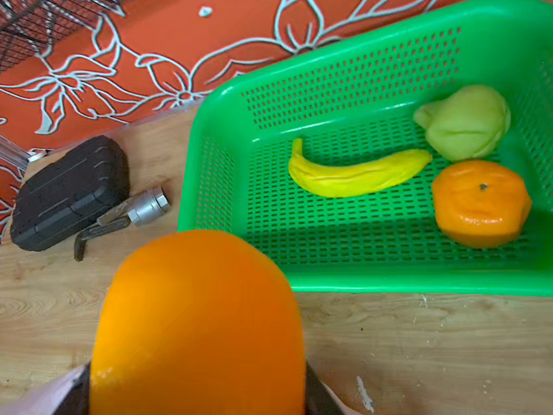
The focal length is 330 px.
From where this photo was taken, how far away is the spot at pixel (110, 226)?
Approx. 54.0 centimetres.

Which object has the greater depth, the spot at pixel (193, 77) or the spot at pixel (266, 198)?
The spot at pixel (193, 77).

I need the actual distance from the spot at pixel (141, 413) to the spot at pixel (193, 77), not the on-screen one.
Approx. 57.3 centimetres.

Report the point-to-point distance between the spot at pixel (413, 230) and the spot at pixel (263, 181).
Approx. 19.4 centimetres.

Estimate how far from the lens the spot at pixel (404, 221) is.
Approx. 41.4 centimetres.

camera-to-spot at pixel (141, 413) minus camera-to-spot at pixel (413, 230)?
Approx. -33.9 centimetres.

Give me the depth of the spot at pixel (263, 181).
Approx. 49.2 centimetres.

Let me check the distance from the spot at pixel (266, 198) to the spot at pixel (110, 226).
Approx. 28.6 centimetres.

